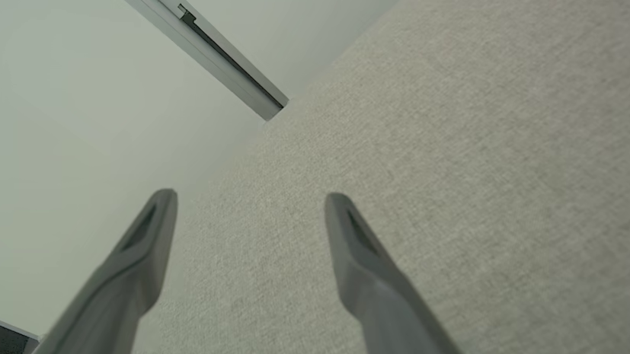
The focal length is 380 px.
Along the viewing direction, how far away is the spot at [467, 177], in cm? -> ~19.4 cm
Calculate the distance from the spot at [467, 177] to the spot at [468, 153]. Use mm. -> ~15 mm
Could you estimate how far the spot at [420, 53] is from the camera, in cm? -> ~28.6 cm
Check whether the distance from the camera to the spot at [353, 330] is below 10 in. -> yes
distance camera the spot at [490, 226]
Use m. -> ~0.172 m
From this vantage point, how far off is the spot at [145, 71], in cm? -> ~63.5 cm
